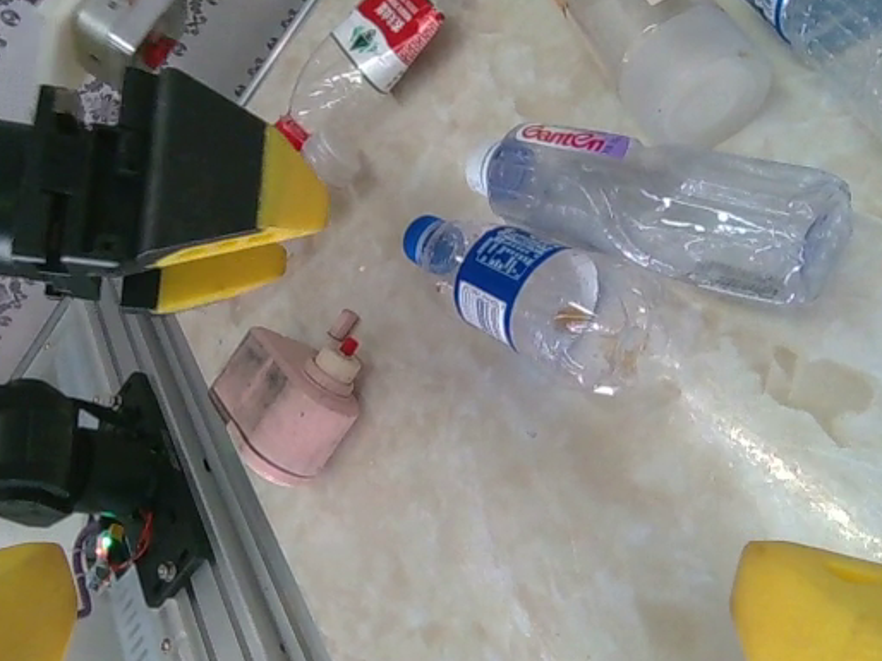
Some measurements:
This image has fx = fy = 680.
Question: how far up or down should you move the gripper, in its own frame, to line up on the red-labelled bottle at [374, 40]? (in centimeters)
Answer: up: 4.5 centimeters

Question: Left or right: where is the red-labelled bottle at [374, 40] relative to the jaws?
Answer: left

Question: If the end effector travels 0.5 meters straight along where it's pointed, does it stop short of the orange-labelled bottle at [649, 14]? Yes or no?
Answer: no

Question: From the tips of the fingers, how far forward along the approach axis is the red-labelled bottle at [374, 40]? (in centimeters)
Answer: 43.0 centimeters

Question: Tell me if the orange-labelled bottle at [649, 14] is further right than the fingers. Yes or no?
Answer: yes

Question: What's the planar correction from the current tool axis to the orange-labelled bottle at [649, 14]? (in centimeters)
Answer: right: 11.4 centimeters, up: 6.6 centimeters

